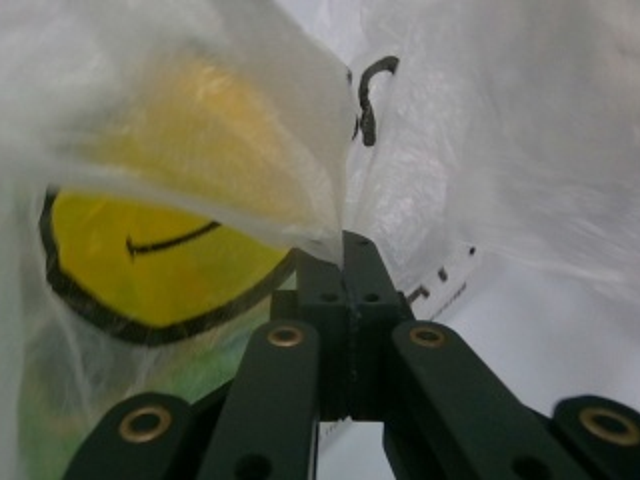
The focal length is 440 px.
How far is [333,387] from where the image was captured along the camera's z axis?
0.250 ft

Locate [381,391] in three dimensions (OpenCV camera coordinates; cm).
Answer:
(1.0, 2.6, 7.6)

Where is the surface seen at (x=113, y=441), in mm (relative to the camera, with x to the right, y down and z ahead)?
(-26, 25, 51)

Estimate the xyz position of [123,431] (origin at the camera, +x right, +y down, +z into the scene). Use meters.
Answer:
(-0.025, 0.024, 0.053)

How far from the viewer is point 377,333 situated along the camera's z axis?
7.8cm

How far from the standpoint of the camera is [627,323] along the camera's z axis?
0.223 metres

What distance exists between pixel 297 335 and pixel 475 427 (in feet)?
0.096

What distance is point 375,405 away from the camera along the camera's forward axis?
0.077 metres

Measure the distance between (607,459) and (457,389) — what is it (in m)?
0.017

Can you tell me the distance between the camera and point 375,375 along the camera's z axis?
0.077 metres

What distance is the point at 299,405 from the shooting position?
5.5cm

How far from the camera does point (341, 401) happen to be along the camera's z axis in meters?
0.076

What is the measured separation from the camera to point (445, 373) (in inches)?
2.46

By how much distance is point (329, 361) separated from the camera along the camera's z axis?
0.077m
